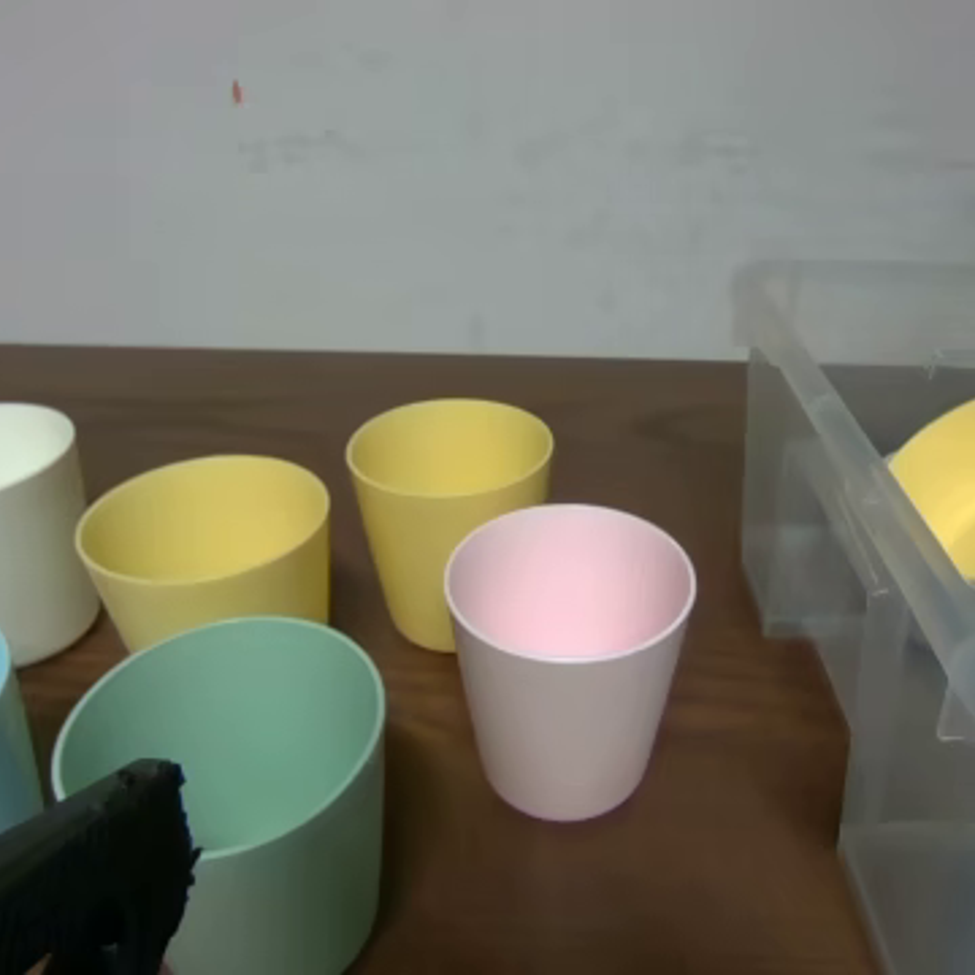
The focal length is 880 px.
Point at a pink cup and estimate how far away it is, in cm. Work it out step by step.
Location: (570, 572)
Opposite edges: (554, 506), (614, 806)
Apparent span = √((614 - 554)² + (806 - 506)²) = 306 px
Actual span ≈ 9.9 cm
Depth = focal length × actual span / apparent span = 880 × 9.9 / 306 = 28.5 cm
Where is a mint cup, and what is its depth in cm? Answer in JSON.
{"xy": [250, 702], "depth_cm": 25.3}
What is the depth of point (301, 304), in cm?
58.1
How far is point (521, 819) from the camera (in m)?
0.29
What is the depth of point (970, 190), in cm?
54.0
